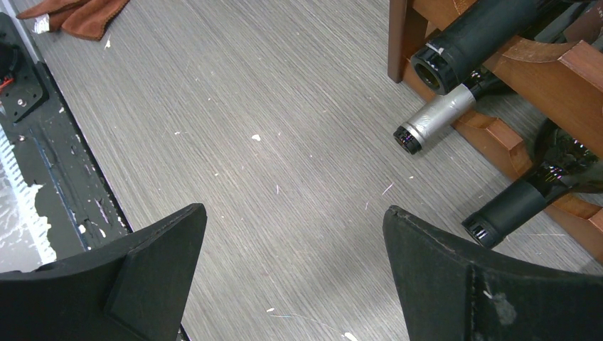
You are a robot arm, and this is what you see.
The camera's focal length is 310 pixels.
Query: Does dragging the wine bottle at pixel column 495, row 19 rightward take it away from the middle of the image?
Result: yes
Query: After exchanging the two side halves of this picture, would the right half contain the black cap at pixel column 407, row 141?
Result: no
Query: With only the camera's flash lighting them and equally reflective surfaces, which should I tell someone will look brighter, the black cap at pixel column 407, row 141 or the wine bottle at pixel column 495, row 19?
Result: the wine bottle
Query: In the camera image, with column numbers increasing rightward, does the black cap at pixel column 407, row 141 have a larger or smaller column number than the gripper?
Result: larger
